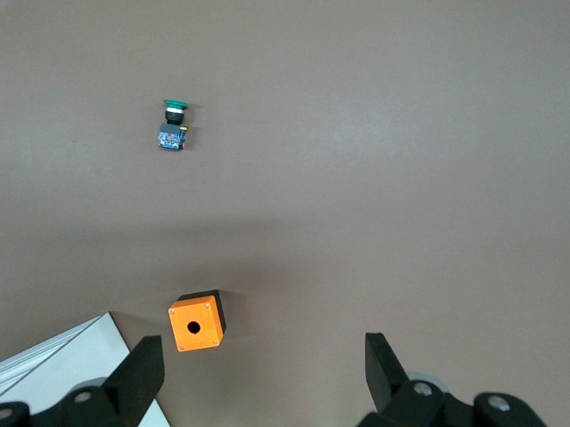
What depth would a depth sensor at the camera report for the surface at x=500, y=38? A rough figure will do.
55cm

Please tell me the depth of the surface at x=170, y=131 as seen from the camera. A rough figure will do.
56cm

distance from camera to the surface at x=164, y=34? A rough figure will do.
57cm

